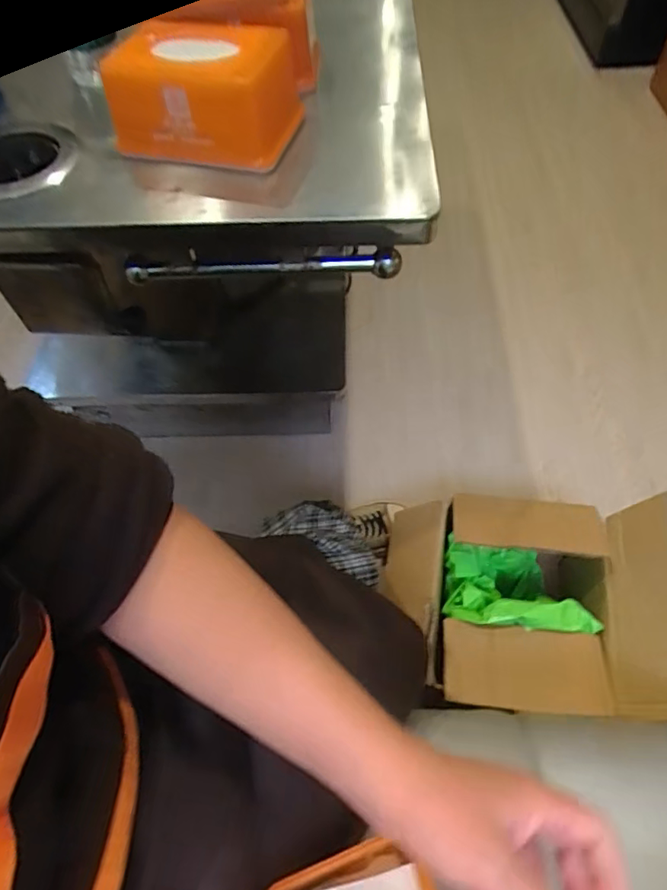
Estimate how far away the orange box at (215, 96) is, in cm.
47.0
